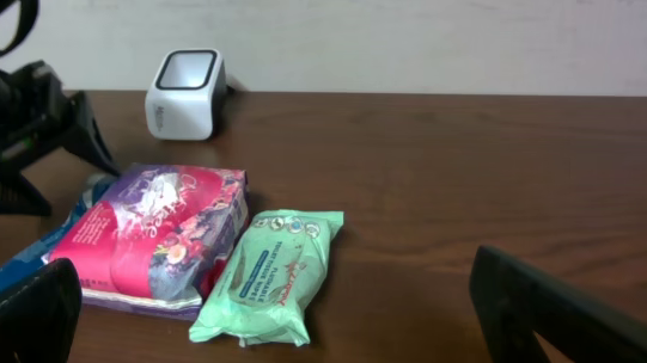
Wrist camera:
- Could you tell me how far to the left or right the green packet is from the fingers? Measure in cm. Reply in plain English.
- In the left-right direction, the green packet is displaced from the claw by 0.3 centimetres right.
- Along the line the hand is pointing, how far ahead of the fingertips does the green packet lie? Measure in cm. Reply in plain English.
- In the pointing direction, the distance still to close between the jaws and the green packet is 13.3 centimetres.
